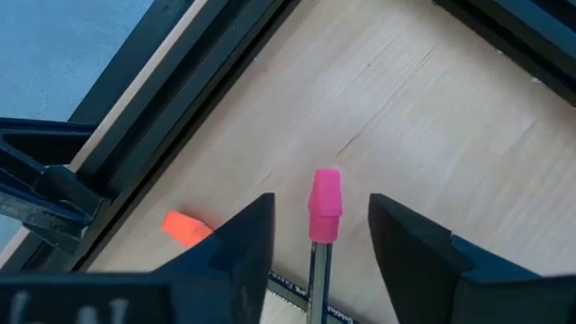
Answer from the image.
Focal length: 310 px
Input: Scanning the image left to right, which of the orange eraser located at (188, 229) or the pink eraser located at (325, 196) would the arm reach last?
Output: the pink eraser
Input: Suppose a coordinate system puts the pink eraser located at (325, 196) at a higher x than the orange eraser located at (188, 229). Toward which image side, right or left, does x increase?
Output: right
